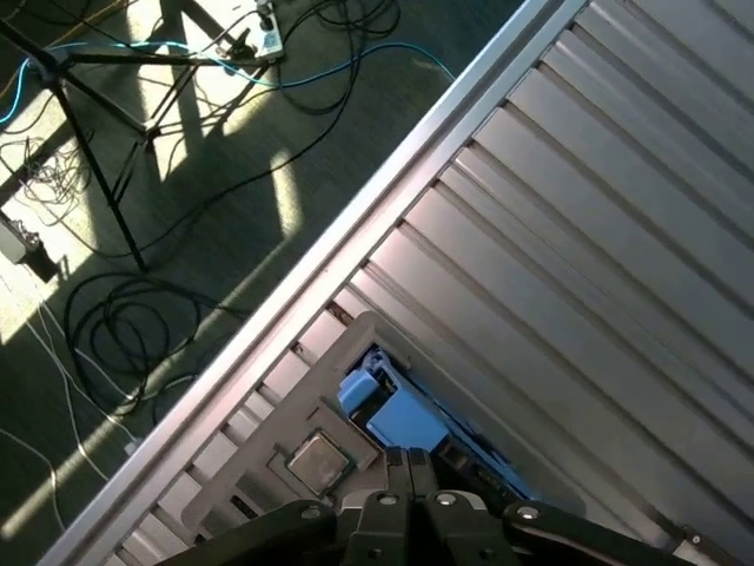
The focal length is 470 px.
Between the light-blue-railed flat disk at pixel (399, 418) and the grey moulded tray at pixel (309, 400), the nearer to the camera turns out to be the light-blue-railed flat disk.
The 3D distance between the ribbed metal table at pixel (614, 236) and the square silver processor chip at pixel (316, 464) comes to 10.7in.
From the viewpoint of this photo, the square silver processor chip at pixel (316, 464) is 12.7in away.
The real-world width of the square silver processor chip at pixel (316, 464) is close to 1.4in.
